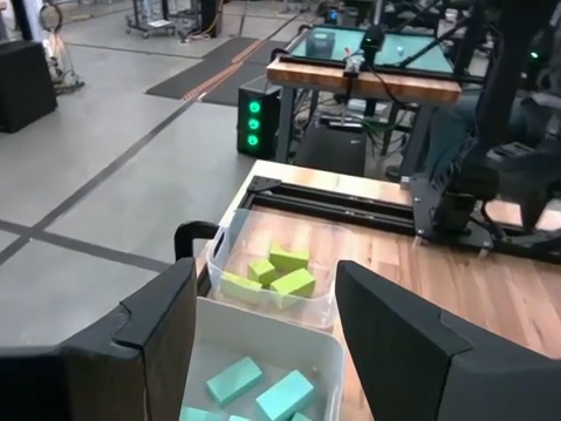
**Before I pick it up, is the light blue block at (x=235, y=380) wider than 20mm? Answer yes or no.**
yes

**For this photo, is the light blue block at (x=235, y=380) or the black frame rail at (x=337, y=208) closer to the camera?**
The nearer one is the light blue block.

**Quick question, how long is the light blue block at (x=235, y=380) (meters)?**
Somewhere around 0.064m.

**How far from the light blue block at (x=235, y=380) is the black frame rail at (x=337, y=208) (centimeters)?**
Looks like 41.4cm.

